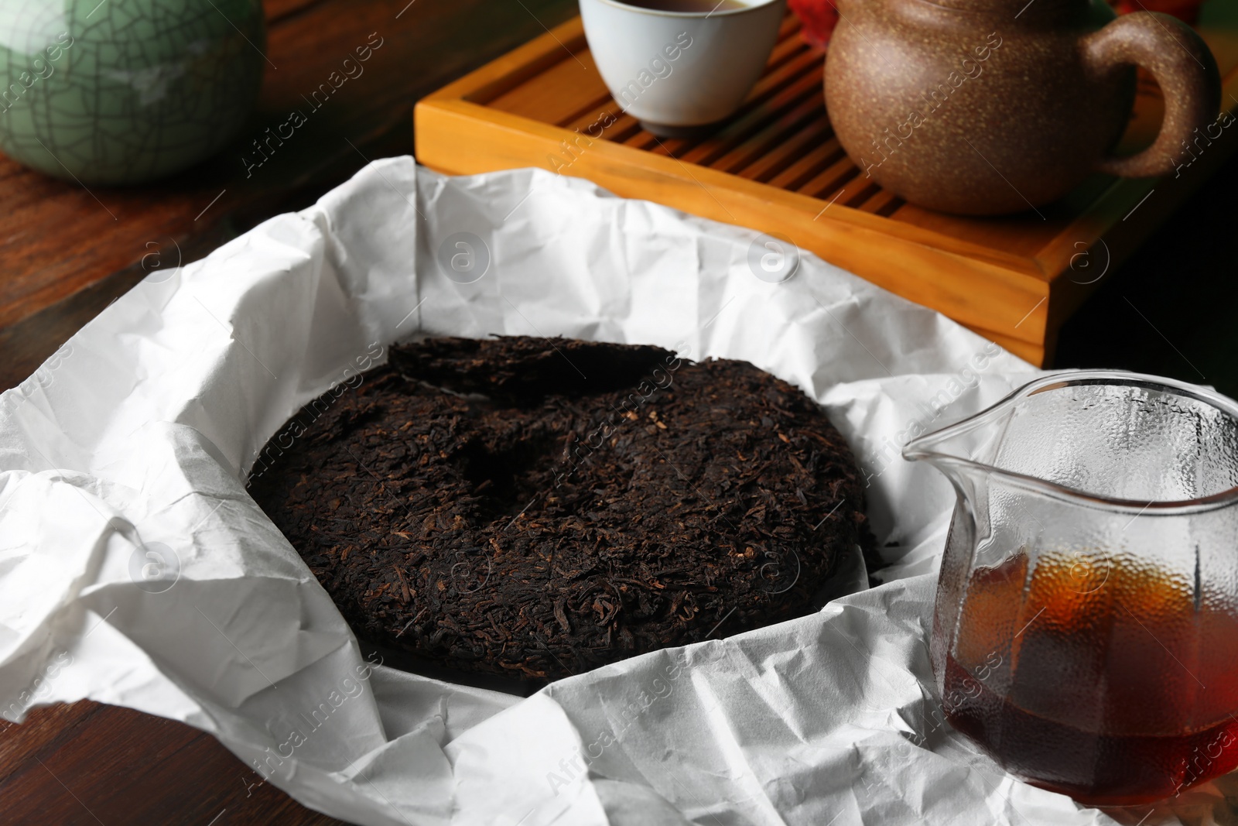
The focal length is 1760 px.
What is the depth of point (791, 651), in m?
0.540
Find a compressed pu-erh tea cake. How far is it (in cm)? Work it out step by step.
Position in the image: (562, 501)
Edges: (255, 495), (860, 505)
Size in pixels = sqrt((860 - 255)**2 + (505 - 495)**2) = 605 px
True size ~ 20.3 cm
Depth = focal length * true size / size in pixels = 1760 * 20.3 / 605 = 59.1 cm
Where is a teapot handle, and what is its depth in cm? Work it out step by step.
Position in the image: (1171, 76)
Edges: (1147, 11), (1173, 169)
Size in pixels = sqrt((1173 - 1147)**2 + (169 - 11)**2) = 160 px
True size ~ 5.6 cm
Depth = focal length * true size / size in pixels = 1760 * 5.6 / 160 = 61.6 cm
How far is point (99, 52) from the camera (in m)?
0.709
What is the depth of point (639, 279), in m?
0.688
